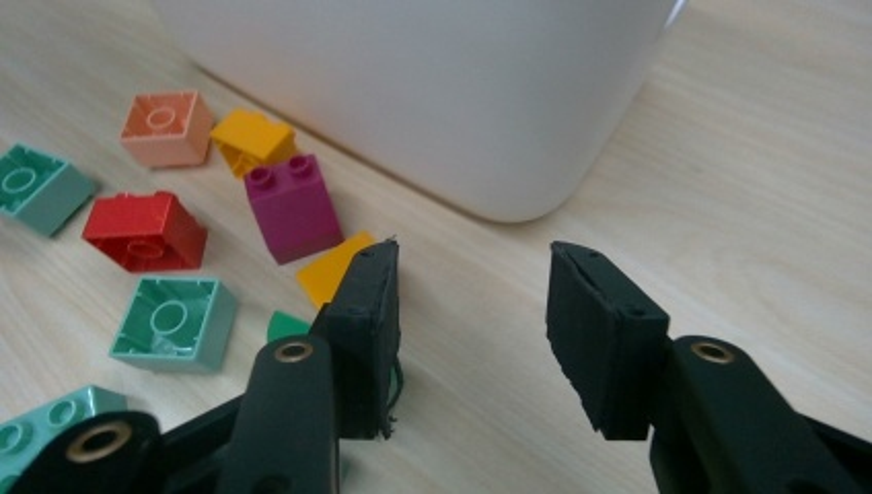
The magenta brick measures 3.0 cm across.
